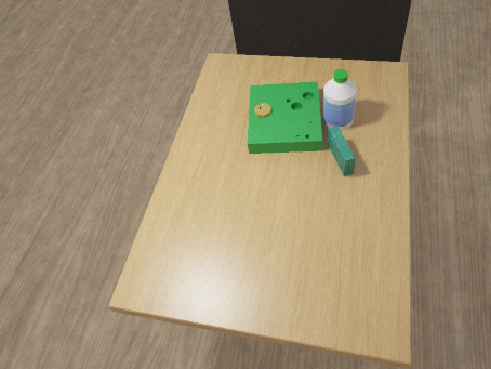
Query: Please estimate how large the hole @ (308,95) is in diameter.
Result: 3 centimeters
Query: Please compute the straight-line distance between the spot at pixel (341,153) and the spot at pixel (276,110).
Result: 20 centimeters
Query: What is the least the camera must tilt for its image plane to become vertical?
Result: 55°
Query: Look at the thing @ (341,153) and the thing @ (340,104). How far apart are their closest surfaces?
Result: 3 centimeters
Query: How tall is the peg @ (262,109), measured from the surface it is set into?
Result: 1 centimeter
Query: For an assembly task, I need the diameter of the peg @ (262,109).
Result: 4 centimeters
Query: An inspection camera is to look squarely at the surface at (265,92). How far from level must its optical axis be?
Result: 90°
